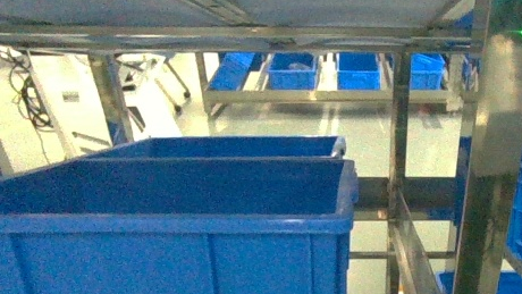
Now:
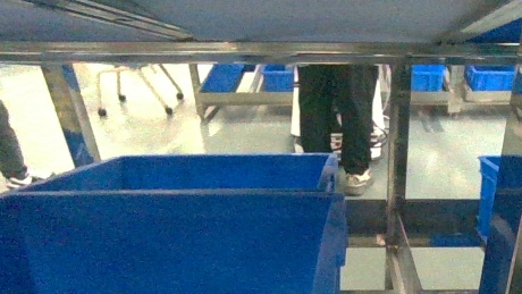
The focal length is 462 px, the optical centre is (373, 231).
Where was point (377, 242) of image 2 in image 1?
[379, 216]
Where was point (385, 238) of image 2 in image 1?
[386, 213]
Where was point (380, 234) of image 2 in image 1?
[382, 208]
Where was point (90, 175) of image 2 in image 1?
[129, 150]
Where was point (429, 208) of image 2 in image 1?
[426, 185]
